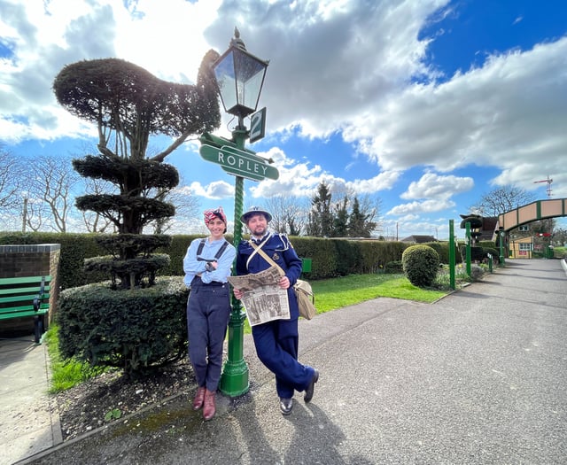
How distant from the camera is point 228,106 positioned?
9.77 ft

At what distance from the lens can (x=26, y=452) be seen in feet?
6.52

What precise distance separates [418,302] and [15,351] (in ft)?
28.3

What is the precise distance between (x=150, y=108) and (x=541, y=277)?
18.2 metres

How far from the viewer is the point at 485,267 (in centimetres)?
1585

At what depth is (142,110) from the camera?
3.61 meters

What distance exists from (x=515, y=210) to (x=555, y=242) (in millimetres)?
44165

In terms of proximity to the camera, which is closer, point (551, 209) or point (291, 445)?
point (291, 445)

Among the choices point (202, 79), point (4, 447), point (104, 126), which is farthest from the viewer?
point (202, 79)

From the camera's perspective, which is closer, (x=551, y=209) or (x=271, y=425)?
(x=271, y=425)

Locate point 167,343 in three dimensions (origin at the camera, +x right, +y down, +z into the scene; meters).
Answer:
(-1.18, 1.13, 2.62)

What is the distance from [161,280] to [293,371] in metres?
2.03

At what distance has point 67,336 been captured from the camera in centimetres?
248

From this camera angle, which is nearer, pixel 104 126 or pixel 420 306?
pixel 104 126

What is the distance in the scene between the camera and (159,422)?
2277 millimetres

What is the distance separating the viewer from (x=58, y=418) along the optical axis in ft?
7.80

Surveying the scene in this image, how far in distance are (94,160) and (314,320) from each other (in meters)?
4.74

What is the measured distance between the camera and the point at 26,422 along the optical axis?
2344 millimetres

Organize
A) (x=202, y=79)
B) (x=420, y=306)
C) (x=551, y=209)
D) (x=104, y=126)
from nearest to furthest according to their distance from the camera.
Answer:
1. (x=104, y=126)
2. (x=202, y=79)
3. (x=420, y=306)
4. (x=551, y=209)

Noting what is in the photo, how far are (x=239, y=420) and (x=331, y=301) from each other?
215 inches

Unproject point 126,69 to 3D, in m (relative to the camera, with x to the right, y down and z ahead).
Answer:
(-2.10, -2.18, 3.42)

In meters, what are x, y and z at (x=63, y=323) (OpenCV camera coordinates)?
(-2.13, 0.88, 2.47)

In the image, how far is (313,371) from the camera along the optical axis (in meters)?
2.55
